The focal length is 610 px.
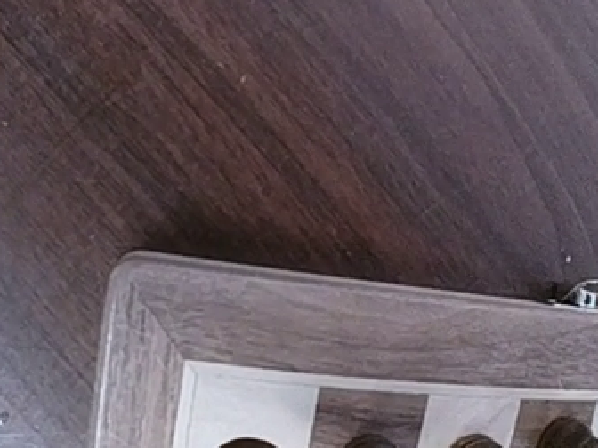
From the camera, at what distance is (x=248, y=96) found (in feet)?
0.54

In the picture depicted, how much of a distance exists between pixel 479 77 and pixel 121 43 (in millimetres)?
109

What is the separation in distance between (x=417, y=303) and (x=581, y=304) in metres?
0.07

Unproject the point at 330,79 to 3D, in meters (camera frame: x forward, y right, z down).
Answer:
(0.170, 0.009, -0.041)

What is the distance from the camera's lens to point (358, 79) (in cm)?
17.2

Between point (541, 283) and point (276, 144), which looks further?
point (541, 283)

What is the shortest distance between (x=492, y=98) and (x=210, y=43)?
89 mm

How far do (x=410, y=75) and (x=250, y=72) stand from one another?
0.05 metres

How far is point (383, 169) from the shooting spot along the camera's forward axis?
175mm

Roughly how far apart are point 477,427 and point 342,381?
0.144 ft

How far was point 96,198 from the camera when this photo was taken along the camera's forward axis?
0.512 feet

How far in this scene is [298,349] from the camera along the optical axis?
145mm

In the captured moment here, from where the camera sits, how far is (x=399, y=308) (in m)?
0.15

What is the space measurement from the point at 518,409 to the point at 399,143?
0.09m

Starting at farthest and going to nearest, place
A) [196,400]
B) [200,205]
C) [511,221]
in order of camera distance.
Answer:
[511,221]
[200,205]
[196,400]

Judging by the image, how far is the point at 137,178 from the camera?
0.520 feet

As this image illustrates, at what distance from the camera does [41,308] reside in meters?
0.15

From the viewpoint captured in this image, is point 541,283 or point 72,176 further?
point 541,283

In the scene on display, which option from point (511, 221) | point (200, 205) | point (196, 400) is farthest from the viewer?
point (511, 221)

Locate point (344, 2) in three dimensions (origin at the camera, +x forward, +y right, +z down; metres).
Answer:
(0.171, 0.014, -0.065)

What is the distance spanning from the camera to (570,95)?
0.626ft

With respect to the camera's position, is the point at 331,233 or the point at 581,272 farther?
the point at 581,272

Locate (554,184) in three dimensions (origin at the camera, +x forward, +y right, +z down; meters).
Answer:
(0.189, 0.085, -0.013)
